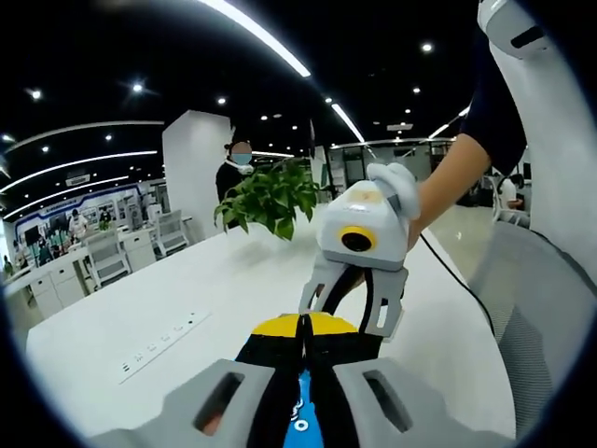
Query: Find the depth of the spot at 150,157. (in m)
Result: 3.846m
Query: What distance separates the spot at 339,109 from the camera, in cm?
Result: 390.1cm
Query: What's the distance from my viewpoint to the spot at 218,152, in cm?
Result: 319.9cm
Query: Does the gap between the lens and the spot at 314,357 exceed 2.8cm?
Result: yes
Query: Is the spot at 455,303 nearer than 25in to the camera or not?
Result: yes
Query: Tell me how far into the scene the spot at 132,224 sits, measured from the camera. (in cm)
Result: 225.0cm
